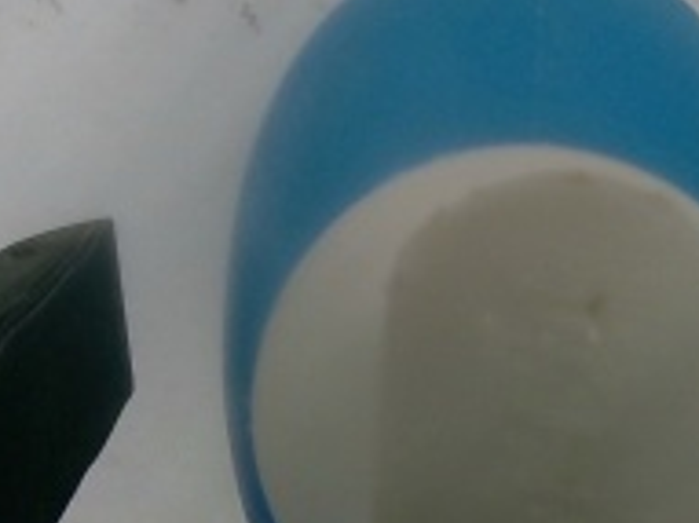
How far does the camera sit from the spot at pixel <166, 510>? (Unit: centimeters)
25.9 cm
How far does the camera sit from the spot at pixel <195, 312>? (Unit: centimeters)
24.7 cm
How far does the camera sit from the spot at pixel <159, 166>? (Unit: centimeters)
24.0 cm
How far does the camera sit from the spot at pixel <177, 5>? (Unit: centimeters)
23.1 cm
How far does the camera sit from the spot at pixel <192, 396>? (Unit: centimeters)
25.2 cm
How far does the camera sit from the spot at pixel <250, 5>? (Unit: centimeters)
22.8 cm
